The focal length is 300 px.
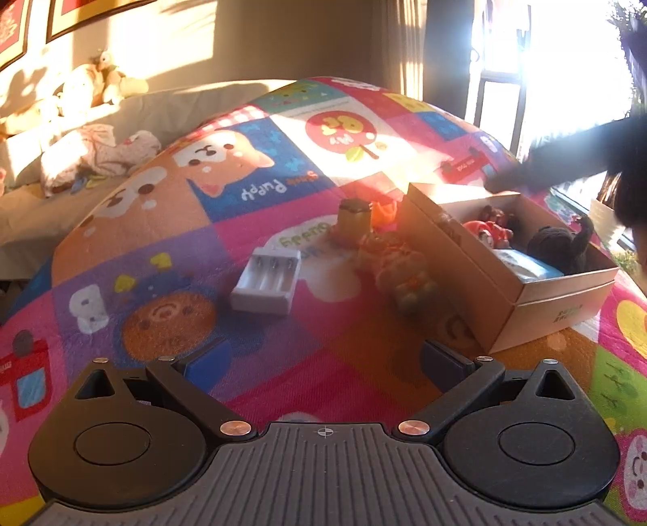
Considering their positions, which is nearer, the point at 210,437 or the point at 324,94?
the point at 210,437

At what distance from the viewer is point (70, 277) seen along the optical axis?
0.223 m

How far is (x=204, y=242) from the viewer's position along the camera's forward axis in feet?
0.979

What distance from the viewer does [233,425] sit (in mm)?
60

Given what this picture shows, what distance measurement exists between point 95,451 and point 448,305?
10.33 inches

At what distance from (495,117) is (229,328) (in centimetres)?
349.0

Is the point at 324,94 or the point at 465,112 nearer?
the point at 324,94

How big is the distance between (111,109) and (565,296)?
1.444 metres

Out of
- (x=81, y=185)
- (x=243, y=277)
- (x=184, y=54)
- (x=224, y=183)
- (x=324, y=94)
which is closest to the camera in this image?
(x=243, y=277)

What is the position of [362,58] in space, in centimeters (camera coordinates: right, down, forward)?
(17.7, -95.7, 115.1)

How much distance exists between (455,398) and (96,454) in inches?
3.42

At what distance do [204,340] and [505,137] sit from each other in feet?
11.028

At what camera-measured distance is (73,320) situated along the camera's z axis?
199 millimetres

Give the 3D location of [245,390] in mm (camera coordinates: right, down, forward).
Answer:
(-50, 78, 176)

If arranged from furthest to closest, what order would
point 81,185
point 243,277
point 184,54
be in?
1. point 184,54
2. point 81,185
3. point 243,277

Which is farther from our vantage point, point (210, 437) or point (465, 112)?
point (465, 112)

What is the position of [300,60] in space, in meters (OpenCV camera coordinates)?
(-0.106, -0.927, 1.136)

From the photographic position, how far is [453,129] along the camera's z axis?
1.875 ft

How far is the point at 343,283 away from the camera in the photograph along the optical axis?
0.278 meters

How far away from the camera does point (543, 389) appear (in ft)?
0.239

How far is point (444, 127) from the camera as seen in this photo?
22.32 inches

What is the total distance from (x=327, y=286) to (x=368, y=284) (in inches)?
1.53

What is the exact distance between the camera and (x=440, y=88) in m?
1.020
